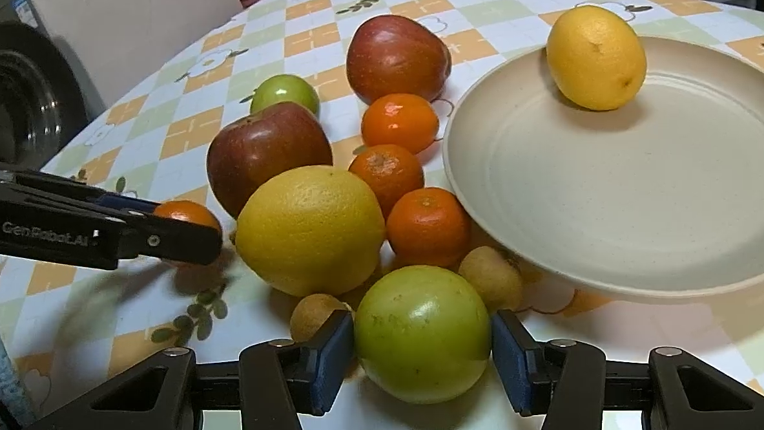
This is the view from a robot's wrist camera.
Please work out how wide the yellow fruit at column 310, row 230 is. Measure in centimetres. 6.1 centimetres
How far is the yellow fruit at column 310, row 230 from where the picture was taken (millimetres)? 180 millimetres
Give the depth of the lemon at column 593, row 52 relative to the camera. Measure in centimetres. 23.0 centimetres
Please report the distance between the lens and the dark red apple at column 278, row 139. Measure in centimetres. 22.2 centimetres
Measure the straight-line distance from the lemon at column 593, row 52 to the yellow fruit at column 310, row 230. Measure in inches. 6.5 inches
